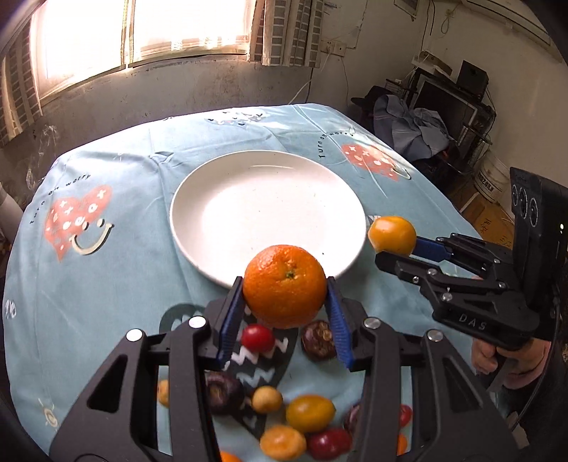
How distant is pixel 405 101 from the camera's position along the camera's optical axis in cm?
119.0

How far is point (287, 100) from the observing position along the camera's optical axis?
3.475 ft

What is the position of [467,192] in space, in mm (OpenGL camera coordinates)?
(1030, 186, -890)

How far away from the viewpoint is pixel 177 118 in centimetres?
46.3

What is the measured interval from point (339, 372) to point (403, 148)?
1037 millimetres

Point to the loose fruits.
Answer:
[309,416]

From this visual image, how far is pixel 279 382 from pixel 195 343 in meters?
0.153

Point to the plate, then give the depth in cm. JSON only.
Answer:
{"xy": [199, 199], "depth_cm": 28.7}

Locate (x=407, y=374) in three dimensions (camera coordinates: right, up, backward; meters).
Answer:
(0.136, -0.165, -0.169)

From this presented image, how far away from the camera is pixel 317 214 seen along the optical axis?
315mm

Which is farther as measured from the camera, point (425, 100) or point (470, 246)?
point (425, 100)

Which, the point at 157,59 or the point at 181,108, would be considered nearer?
the point at 157,59

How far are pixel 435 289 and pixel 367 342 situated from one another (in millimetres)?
76

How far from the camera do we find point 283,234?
11.04 inches

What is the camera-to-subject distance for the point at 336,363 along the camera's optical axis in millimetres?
186

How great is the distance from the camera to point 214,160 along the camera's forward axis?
0.323 meters

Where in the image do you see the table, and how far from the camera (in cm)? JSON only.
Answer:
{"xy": [256, 117], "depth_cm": 49.6}

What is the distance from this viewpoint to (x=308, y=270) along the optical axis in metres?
0.108

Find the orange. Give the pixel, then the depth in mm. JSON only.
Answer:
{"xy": [285, 286], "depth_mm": 102}

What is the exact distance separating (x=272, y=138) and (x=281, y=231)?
222 millimetres

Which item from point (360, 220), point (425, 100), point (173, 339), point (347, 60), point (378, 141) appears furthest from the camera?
point (425, 100)
